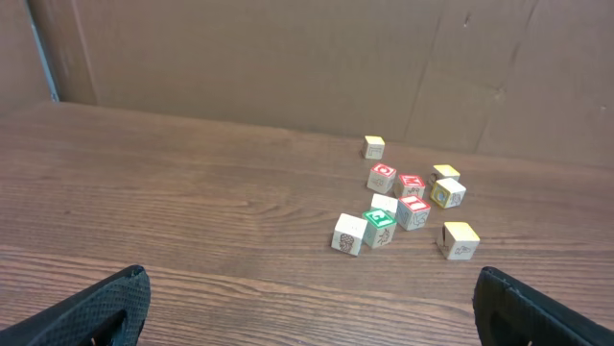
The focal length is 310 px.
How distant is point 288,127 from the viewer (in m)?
0.637

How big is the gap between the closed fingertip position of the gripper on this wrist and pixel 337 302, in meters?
0.211

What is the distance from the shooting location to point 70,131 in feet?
1.694

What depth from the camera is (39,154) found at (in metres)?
0.445

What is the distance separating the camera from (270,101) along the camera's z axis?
61.4cm

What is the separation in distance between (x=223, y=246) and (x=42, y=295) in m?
0.153

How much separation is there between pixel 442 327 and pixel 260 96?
491 mm

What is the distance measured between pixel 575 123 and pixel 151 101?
835 mm

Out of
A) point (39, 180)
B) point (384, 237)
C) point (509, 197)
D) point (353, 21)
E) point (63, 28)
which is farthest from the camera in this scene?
point (63, 28)

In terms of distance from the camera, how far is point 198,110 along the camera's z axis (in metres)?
0.643

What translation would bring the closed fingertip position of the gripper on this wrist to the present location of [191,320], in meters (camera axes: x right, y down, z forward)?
(-0.095, 0.087, 0.161)

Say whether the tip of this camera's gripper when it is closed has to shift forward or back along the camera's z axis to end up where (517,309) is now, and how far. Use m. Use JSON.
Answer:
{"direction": "back", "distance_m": 0.024}

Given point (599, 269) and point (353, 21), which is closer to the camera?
point (599, 269)

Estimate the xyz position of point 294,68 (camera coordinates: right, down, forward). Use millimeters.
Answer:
(-26, -194, 577)

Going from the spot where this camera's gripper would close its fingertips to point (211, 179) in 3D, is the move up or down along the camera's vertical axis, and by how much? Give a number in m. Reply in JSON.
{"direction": "up", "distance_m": 0.026}

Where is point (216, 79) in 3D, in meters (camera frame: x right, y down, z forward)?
(-0.178, -0.184, 0.606)

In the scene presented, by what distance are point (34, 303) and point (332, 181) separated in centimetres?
35.2

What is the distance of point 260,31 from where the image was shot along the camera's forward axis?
55.1 centimetres

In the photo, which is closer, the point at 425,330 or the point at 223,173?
the point at 425,330

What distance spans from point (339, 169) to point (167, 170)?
0.843 feet

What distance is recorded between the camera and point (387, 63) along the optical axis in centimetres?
55.4

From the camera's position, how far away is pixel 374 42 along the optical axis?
0.539m

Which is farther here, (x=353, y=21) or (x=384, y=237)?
(x=353, y=21)

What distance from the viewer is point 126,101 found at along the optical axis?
65.6 centimetres

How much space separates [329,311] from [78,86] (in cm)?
70.4

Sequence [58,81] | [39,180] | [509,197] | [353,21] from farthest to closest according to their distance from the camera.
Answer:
[58,81], [353,21], [509,197], [39,180]

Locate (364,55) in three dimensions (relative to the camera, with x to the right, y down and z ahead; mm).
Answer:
(99, -210, 551)
